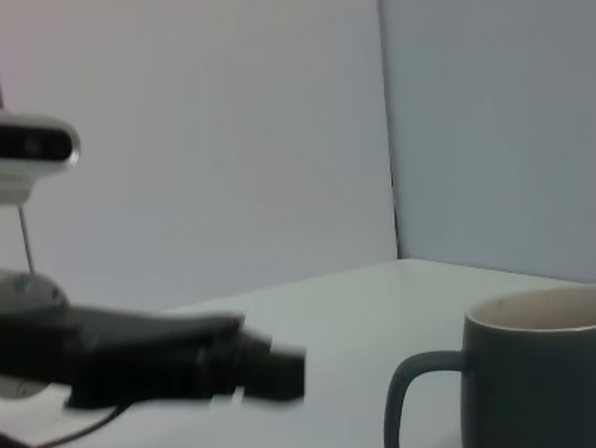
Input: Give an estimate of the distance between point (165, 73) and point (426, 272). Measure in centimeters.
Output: They're about 31.8 cm apart.
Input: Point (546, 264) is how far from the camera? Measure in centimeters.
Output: Its depth is about 79.3 cm.
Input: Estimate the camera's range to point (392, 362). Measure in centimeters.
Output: I'd say 61.9 cm.
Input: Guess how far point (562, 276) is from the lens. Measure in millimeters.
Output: Looks like 778 mm.
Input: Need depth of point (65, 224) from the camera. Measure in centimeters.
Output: 80.2 cm from the camera.
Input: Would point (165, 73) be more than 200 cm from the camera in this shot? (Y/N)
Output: N
